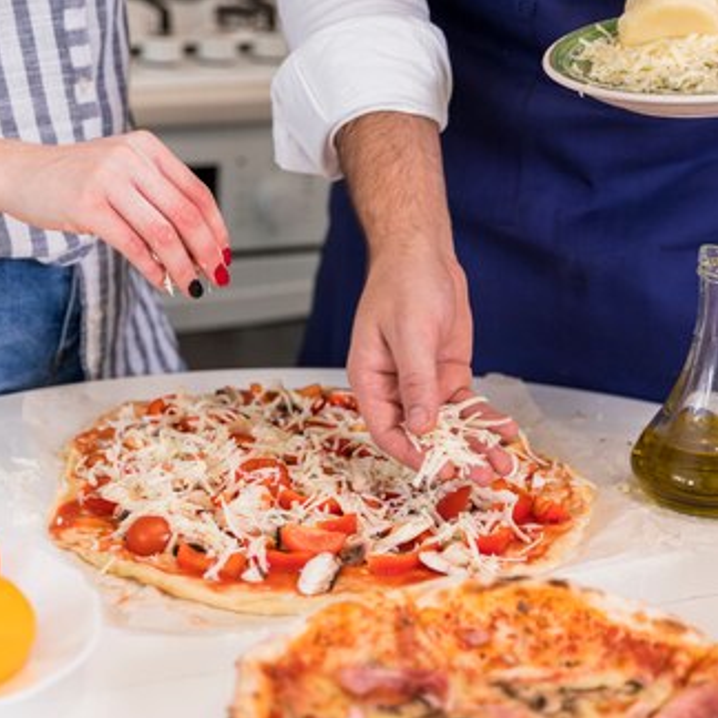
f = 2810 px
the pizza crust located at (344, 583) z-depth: 159cm
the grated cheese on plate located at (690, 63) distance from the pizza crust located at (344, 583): 39cm
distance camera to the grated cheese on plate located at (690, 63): 171cm
